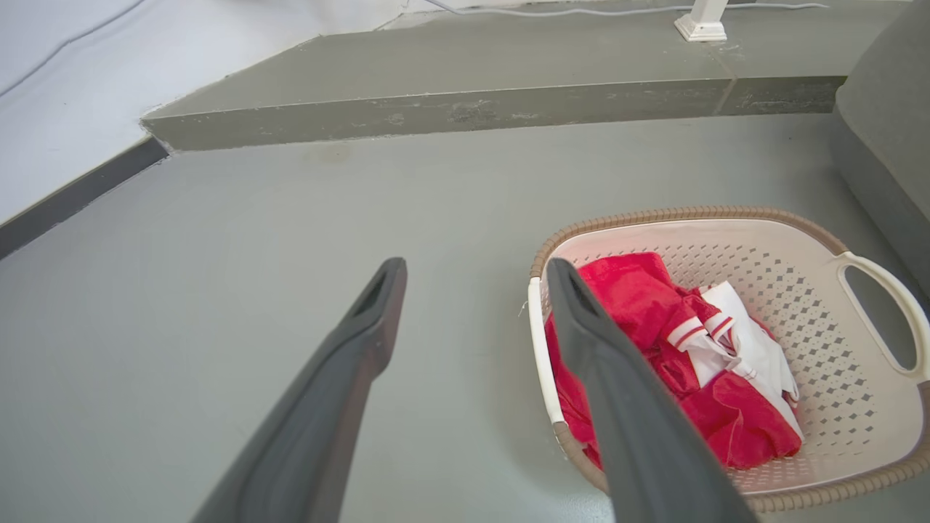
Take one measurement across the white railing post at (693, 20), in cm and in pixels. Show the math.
Actual size ≈ 7.2 cm
Edges: (676, 20), (719, 20)
Size in the image = 719 − 676 = 43 px
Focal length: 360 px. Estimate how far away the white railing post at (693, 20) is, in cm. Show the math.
Depth = focal length × actual size / size in the image = 360 × 7.2 / 43 = 60.3 cm
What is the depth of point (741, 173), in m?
0.54
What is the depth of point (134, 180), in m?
0.64
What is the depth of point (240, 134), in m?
0.64
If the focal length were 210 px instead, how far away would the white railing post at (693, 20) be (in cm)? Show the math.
Depth = focal length × actual size / size in the image = 210 × 7.2 / 43 = 35.2 cm
